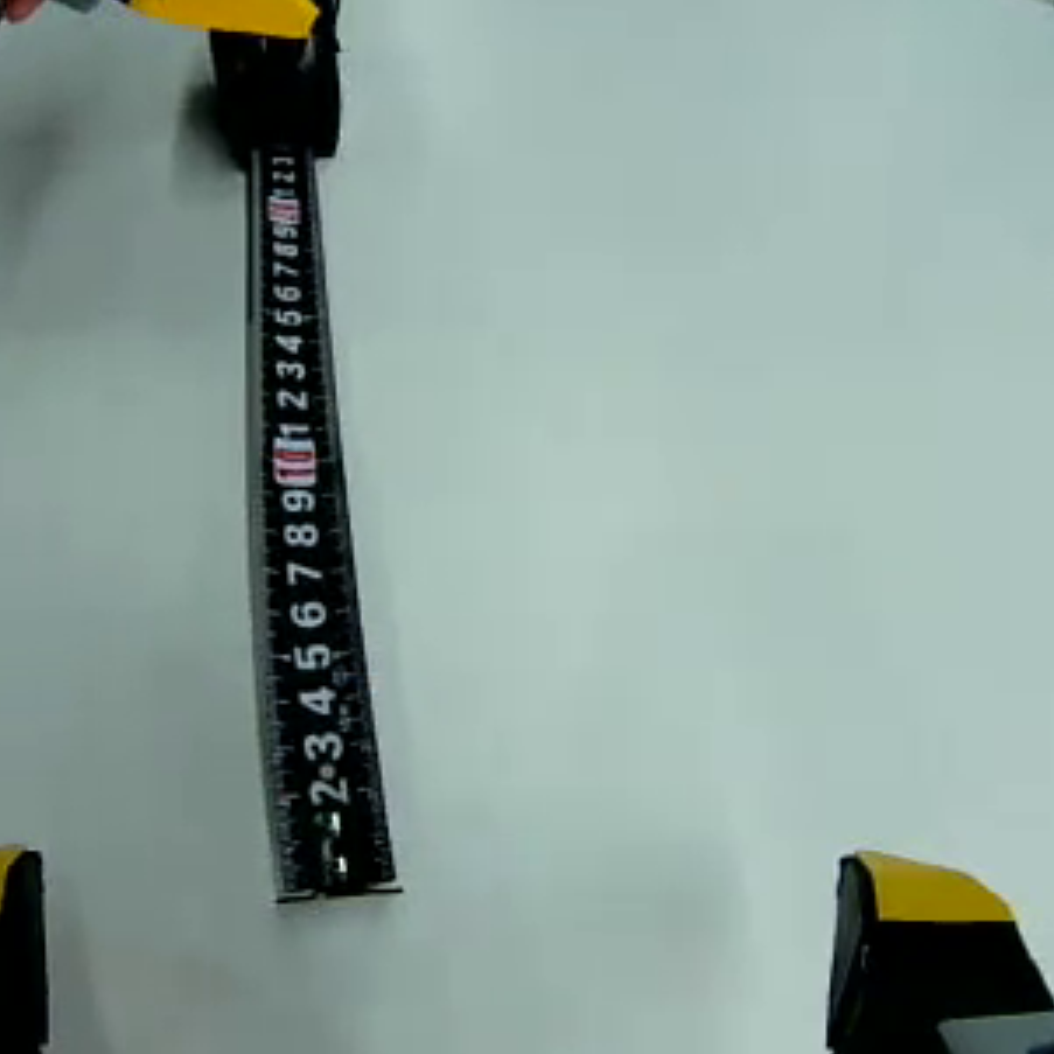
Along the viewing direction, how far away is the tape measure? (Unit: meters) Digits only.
0.149

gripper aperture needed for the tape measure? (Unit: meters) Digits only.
0.023

